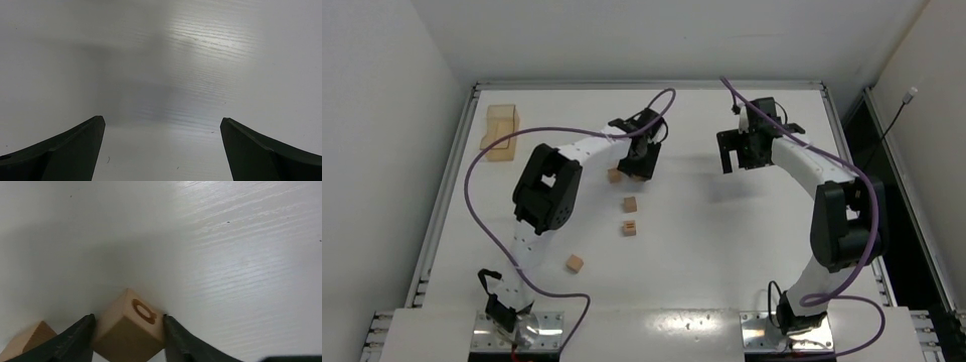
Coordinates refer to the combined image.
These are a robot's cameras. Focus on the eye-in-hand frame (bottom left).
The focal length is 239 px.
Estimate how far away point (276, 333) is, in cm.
15.2
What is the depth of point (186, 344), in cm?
9.4
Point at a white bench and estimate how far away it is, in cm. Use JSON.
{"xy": [215, 217], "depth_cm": 12.1}
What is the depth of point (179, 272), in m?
0.14
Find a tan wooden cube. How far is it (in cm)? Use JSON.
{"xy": [127, 342], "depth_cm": 12.1}
